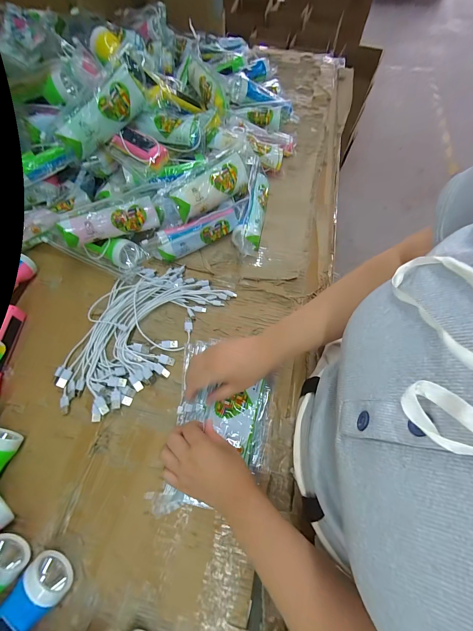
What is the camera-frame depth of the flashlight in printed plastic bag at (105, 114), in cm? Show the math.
Opposite edges: (141, 72), (69, 150)
Actual span across the line of sight ≈ 19.3 cm
Span in the image = √((141 - 69)² + (150 - 72)²) = 106 px
Focal length ≈ 270 px
Distance = focal length · actual span / span in the image = 270 · 19.3 / 106 = 49.2 cm
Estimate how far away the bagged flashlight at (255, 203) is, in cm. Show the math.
Opposite edges: (259, 167), (242, 255)
Actual span across the line of sight ≈ 18.3 cm
Span in the image = √((259 - 242)² + (255 - 167)²) = 90 px
Distance = focal length · actual span / span in the image = 270 · 18.3 / 90 = 54.9 cm
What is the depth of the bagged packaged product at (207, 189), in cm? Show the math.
Opposite edges: (157, 214), (247, 166)
Actual span across the line of sight ≈ 20.0 cm
Span in the image = √((247 - 157)² + (214 - 166)²) = 102 px
Distance = focal length · actual span / span in the image = 270 · 20.0 / 102 = 52.9 cm
